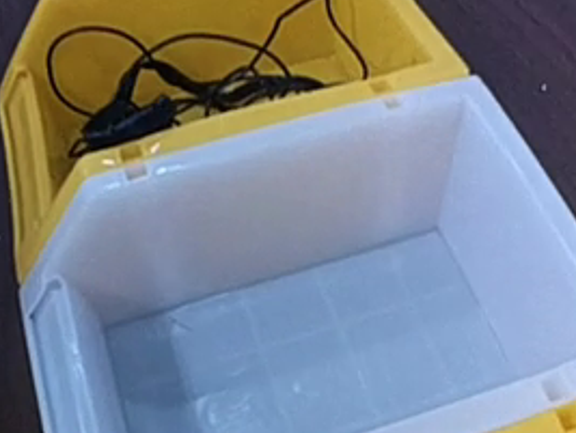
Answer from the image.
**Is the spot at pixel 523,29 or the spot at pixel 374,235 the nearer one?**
The spot at pixel 374,235.

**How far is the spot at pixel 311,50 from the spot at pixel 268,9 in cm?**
3.8 cm.

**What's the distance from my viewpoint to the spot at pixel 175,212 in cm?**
24.5 cm.

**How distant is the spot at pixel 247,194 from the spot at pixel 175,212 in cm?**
2.5 cm.

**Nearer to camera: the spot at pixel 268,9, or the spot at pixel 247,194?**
The spot at pixel 247,194.

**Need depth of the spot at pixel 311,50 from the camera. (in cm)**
36.9 cm.

